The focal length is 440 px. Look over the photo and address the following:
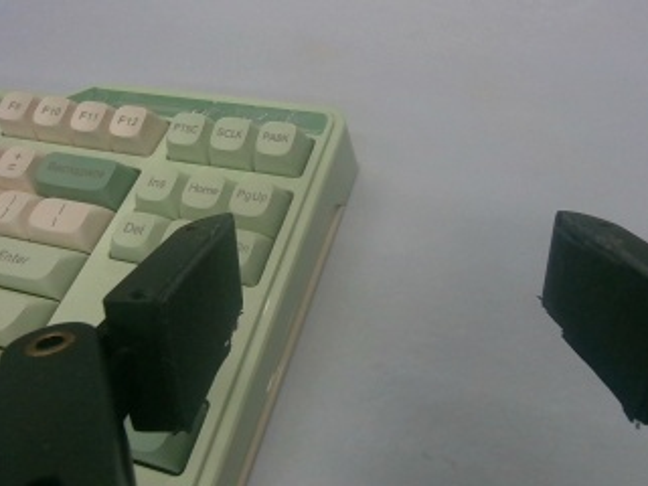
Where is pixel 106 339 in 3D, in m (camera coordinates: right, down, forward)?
(-0.035, 0.015, 0.073)

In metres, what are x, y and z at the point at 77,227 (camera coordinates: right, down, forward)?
(-0.085, -0.005, 0.159)

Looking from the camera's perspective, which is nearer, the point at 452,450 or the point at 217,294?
the point at 217,294

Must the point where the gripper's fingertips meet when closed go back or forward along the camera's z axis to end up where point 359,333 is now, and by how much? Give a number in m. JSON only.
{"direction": "forward", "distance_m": 0.047}

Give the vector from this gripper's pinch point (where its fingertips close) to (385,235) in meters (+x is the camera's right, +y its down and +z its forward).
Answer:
(0.007, -0.011, 0.068)

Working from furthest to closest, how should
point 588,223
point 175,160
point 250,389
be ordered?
point 175,160
point 250,389
point 588,223

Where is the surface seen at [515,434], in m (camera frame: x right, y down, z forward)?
(0.059, 0.059, 0.131)

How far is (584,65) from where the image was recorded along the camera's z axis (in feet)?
0.720

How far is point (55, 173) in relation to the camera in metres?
0.173

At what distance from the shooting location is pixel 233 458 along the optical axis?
0.126 meters

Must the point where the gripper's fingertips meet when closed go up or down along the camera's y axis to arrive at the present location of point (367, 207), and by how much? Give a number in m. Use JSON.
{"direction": "up", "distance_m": 0.024}

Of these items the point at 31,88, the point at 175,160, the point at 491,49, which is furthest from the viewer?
the point at 31,88

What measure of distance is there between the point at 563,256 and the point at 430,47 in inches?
7.70

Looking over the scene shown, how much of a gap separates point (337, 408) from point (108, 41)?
278 mm

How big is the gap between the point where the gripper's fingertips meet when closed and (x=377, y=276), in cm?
5.9

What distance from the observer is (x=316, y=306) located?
16.7 cm

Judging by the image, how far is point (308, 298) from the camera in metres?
0.164

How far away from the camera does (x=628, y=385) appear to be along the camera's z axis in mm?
72

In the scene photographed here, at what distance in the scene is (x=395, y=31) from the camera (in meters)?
0.260

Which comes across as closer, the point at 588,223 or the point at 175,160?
the point at 588,223

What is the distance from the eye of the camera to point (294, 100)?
0.235 m

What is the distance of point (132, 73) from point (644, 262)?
0.918 feet

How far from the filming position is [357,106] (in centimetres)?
22.6

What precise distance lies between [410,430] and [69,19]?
13.63 inches

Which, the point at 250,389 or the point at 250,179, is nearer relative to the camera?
the point at 250,389

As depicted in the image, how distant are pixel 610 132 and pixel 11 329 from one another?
245 mm
